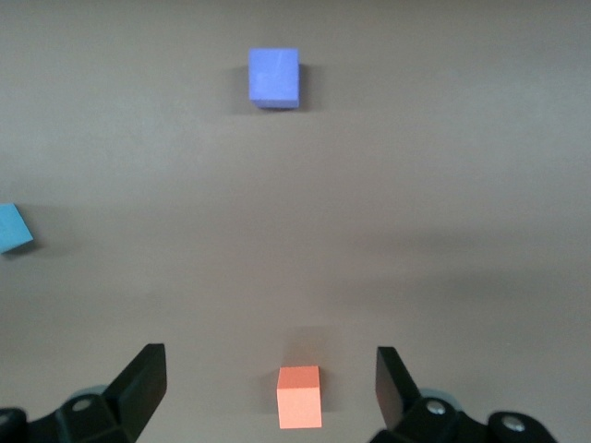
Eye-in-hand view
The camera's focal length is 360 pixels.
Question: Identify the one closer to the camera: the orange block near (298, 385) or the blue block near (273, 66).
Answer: blue block

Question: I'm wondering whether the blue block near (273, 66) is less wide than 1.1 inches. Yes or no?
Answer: no

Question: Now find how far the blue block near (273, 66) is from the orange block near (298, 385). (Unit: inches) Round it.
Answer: 17

